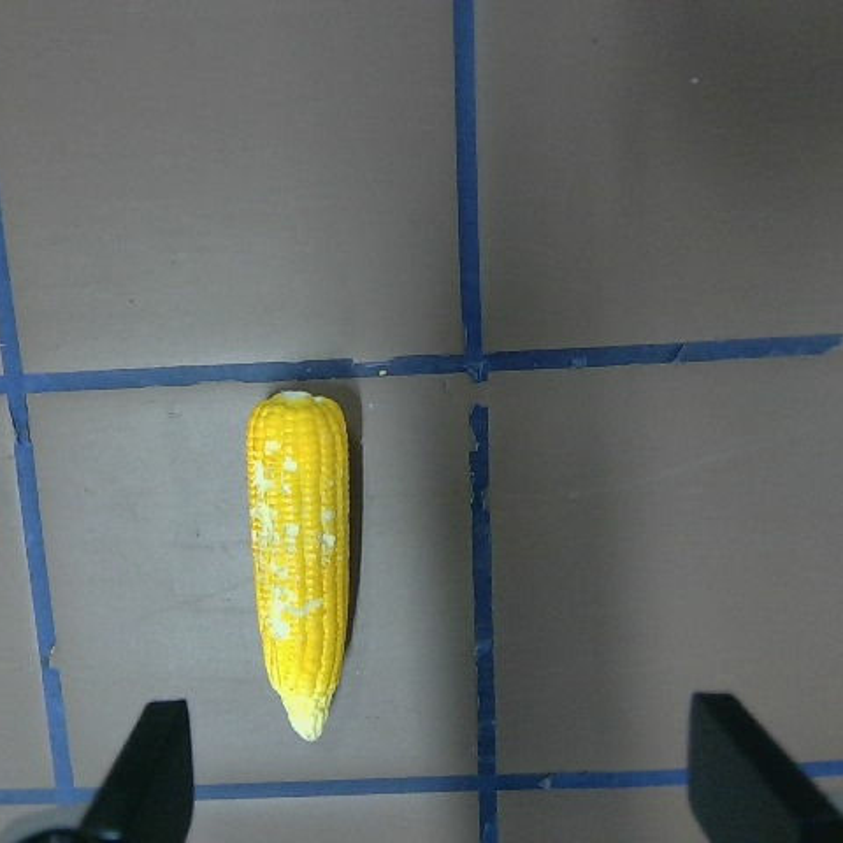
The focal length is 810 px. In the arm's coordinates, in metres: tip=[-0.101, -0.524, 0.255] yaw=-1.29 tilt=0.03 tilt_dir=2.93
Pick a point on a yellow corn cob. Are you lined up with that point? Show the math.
Yellow corn cob: at (297, 431)
Where the gripper would land: (405, 461)
Error right in the picture ~ -0.050 m
Error up in the picture ~ 0.024 m
Picture right, in the arm's axes = (cos(yaw), sin(yaw)) = (cos(-1.29), sin(-1.29)) = (0.277, -0.961)
Picture up, in the arm's axes = (-sin(yaw), cos(yaw)) = (0.961, 0.277)
Move = error right * picture right + error up * picture up = -0.050 * (0.277, -0.961) + 0.024 * (0.961, 0.277) = (0.009, 0.055) m
New position = tip + move = (-0.101, -0.524) + (0.009, 0.055) = (-0.092, -0.469) m
Distance to move = sqrt(0.009**2 + 0.055**2) = 0.056 m
Lined up (within 0.02 m)? 0.056 >= 0.02, so no
